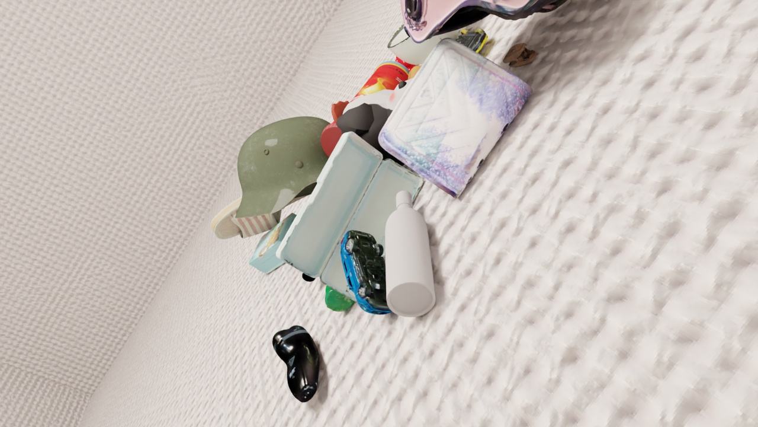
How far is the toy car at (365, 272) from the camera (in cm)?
67.2
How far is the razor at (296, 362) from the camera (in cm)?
73.0
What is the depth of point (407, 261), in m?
0.624
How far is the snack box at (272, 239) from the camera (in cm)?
116.0
